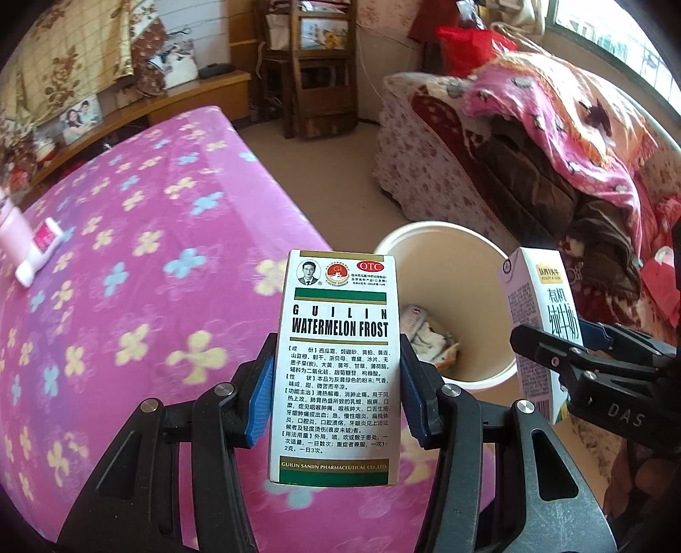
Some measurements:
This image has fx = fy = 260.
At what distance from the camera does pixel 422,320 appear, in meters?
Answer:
0.54 meters
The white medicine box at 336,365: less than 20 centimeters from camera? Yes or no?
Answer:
yes
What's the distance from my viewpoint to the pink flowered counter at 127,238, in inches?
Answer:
10 inches
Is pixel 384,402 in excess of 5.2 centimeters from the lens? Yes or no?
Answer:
yes
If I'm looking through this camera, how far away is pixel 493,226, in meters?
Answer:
0.56 meters
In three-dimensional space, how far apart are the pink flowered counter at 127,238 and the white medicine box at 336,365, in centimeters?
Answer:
31 centimeters
